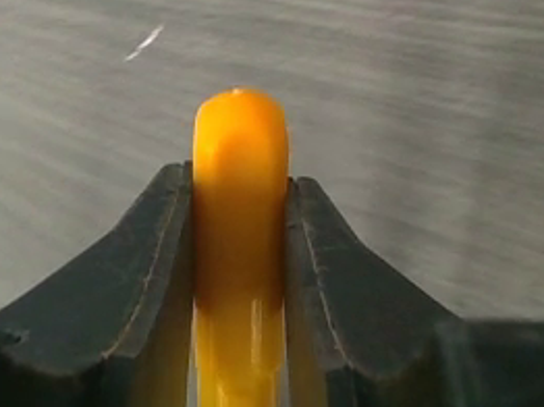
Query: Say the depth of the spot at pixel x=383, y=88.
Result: 225 mm
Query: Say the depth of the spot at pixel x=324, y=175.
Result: 243 mm
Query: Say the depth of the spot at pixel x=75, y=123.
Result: 347 mm
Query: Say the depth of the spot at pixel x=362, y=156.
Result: 233 mm
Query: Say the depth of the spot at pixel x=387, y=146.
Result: 226 mm
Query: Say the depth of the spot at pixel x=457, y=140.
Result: 209 mm
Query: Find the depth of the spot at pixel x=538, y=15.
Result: 190 mm
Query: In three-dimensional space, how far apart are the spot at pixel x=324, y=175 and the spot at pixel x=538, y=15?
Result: 80 mm
